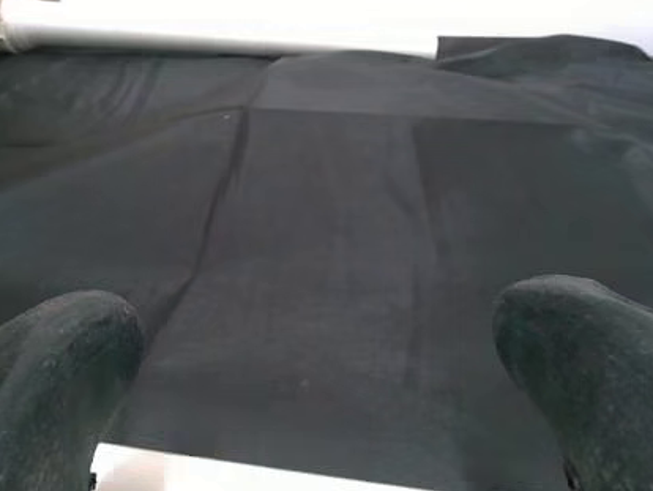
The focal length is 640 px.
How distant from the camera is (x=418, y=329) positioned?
199 millimetres

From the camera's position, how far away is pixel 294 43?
1.857ft

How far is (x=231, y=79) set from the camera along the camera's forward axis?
1.569 feet

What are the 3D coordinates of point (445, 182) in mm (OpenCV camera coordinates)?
(57, -30, 315)

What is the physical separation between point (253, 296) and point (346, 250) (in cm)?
5.0

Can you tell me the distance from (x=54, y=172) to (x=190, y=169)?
2.72 inches

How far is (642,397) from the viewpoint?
7.1 cm

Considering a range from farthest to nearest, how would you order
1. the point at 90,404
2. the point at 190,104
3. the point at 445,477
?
the point at 190,104 > the point at 445,477 > the point at 90,404

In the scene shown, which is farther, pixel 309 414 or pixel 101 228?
pixel 101 228

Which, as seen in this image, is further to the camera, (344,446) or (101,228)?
(101,228)

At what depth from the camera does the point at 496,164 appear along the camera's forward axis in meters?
0.339

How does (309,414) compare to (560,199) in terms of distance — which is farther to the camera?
(560,199)

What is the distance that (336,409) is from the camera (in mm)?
162

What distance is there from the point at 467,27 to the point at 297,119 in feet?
0.992

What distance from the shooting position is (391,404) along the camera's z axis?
0.165m

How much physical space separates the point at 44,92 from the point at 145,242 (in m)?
0.265

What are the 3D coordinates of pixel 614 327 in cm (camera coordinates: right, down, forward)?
(3.4, 1.0, 7.9)

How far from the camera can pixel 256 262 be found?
233mm

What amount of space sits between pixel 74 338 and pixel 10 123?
0.368 m

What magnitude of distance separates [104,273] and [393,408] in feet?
0.370

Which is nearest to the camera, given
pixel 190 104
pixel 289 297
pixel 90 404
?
pixel 90 404

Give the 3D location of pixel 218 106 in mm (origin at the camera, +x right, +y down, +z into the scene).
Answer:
(-70, -90, 410)

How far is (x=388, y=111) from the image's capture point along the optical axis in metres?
0.410
